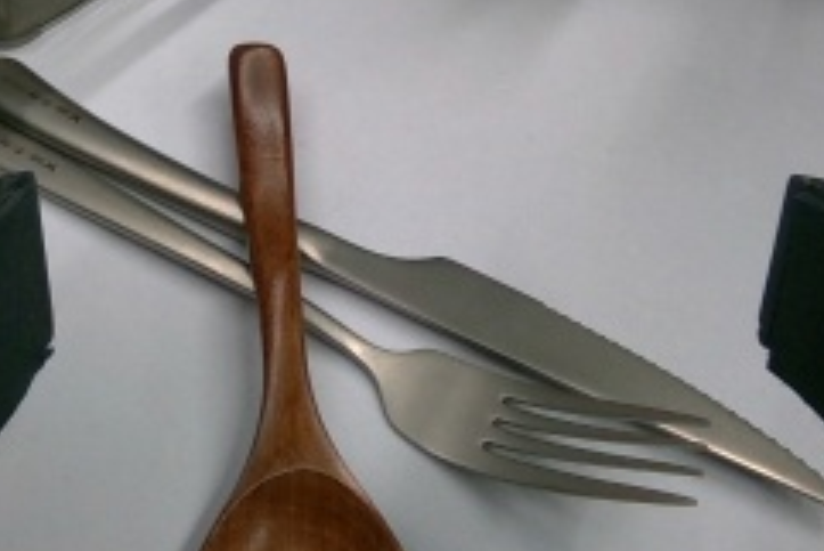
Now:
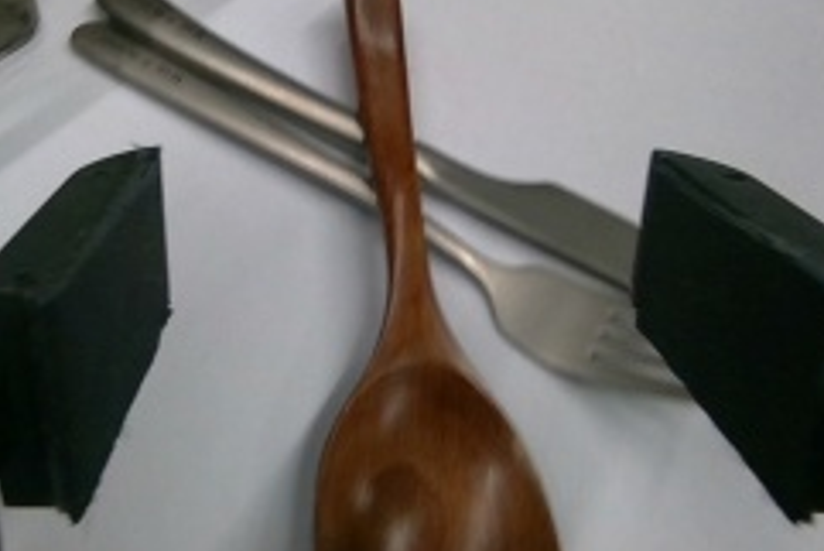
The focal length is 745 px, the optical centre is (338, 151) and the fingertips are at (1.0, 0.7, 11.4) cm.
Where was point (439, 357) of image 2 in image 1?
[316, 464]
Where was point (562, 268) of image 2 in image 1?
[455, 350]
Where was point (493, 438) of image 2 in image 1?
out of view
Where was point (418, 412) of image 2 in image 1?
[294, 527]
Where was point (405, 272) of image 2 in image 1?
[281, 370]
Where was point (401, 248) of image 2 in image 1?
[279, 343]
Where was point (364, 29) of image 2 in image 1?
[248, 104]
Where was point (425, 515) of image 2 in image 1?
out of view
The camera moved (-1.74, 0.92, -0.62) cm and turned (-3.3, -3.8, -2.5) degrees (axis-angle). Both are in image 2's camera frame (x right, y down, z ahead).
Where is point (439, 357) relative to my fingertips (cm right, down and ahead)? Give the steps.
Same point in image 1: (316, 464)
Lens distortion: small
Without the rotation = (316, 464) rotated by (3.3, 3.8, 2.5) degrees = (353, 414)
Shift in x = 353 − 439 = -86 px
Pixels from centre = 353 − 338 = 15 px
Depth = (focal length × move right − pixels from centre × move ahead) ÷ shift = (745 × (-1.74) − 15 × (-0.62)) ÷ (-86) = (-1296.3 − (-9.3)) ÷ (-86) = -1287 ÷ (-86) = 15.0 cm
Right of the camera = (x − centre x) × depth ÷ focal length = (439 − 338) × 15.0 ÷ 745 = 2.0 cm
Down from the camera = (y − centre y) × depth ÷ focal length = (357 − 151) × 15.0 ÷ 745 = 4.1 cm
From the fingertips = (right, down, depth) − fingertips = (2.0, 4.1, 15.0) − (1.0, 0.7, 11.4) = (1.0, 3.4, 3.6) cm
Between the fingers? no
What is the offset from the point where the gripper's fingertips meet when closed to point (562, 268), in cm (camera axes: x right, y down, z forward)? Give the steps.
Same point in image 1: (455, 350)
Lens distortion: small
Without the rotation = (455, 350) rotated by (3.3, 3.8, 2.5) degrees = (496, 313)
Shift in x = 496 − 562 = -66 px
Pixels from centre = 496 − 338 = 158 px
Depth = (focal length × move right − pixels from centre × move ahead) ÷ shift = (745 × (-1.74) − 158 × (-0.62)) ÷ (-66) = (-1296.3 − (-97.96)) ÷ (-66) = -1198.34 ÷ (-66) = 18.2 cm
Right of the camera = (x − centre x) × depth ÷ focal length = (562 − 338) × 18.2 ÷ 745 = 5.5 cm
Down from the camera = (y − centre y) × depth ÷ focal length = (268 − 151) × 18.2 ÷ 745 = 2.9 cm
From the fingertips = (right, down, depth) − fingertips = (5.5, 2.9, 18.2) − (1.0, 0.7, 11.4) = (4.5, 2.2, 6.8) cm
Between the fingers? no
